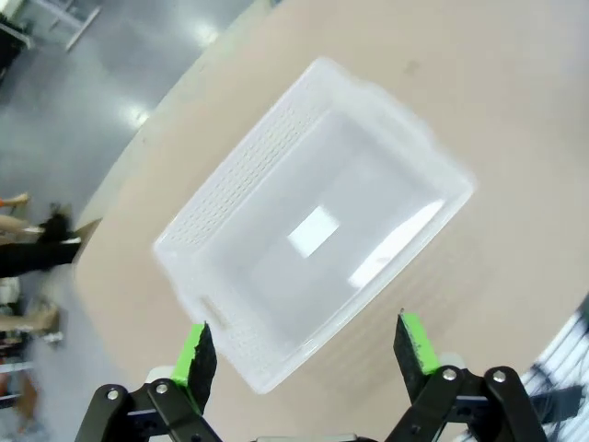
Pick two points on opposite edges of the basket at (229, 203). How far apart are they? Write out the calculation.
True size ≈ 21.0 cm
Edge pixels: (230, 152), (378, 294)
Apparent size = √((378 - 230)² + (294 - 152)²) = 205 px
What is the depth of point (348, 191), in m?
0.382
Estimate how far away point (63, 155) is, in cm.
190.9
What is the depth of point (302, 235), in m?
0.393
